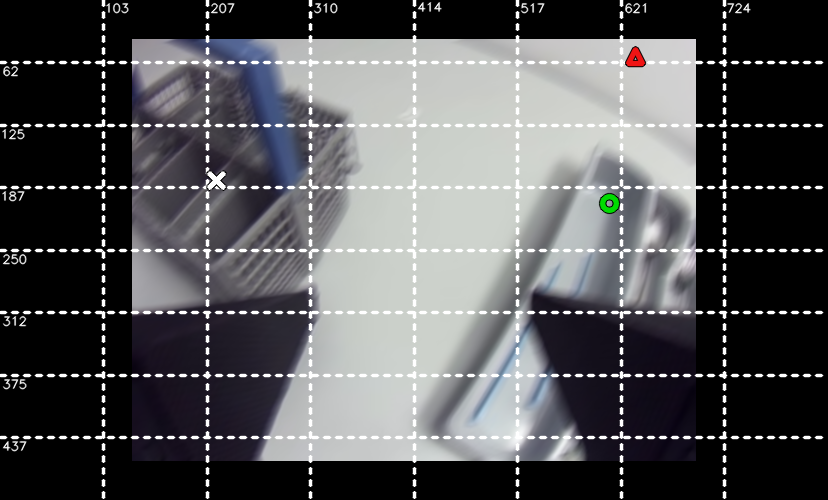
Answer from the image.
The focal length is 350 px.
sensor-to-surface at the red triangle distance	43.8 cm.
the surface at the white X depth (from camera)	22.0 cm.
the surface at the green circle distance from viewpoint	39.2 cm.
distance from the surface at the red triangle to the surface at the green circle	29.9 cm.
